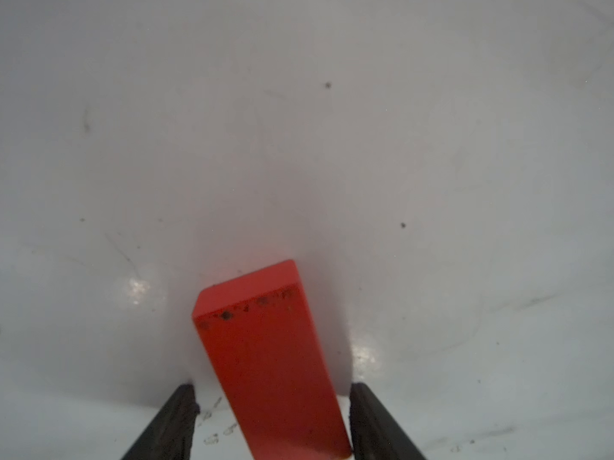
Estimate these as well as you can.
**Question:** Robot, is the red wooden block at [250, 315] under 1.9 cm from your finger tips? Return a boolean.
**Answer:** False

